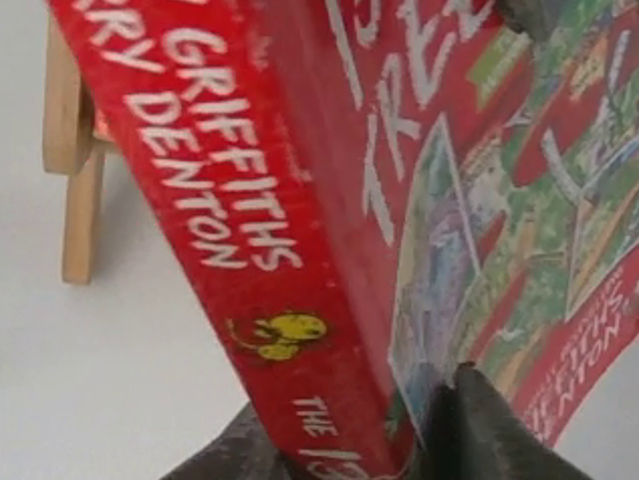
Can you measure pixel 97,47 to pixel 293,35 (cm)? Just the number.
1.5
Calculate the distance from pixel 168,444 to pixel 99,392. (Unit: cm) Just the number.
3.8
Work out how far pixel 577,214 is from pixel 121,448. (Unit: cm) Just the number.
27.0
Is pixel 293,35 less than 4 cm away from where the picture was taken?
no
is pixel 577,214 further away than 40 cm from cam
no
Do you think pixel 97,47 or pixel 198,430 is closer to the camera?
pixel 97,47
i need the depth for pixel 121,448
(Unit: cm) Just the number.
38.2
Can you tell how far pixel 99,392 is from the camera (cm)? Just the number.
39.1
